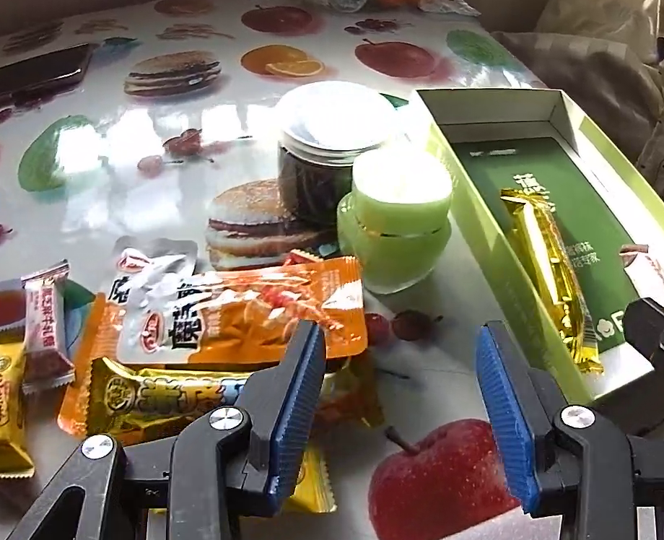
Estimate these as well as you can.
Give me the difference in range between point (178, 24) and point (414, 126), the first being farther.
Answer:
roughly 4.8 in
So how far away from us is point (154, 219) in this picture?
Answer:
roughly 10.4 in
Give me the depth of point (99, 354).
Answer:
roughly 7.9 in
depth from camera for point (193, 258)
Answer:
roughly 9.7 in
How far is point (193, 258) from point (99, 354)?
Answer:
roughly 3.1 in
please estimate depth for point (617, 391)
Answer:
roughly 7.0 in
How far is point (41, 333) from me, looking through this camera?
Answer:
roughly 7.5 in
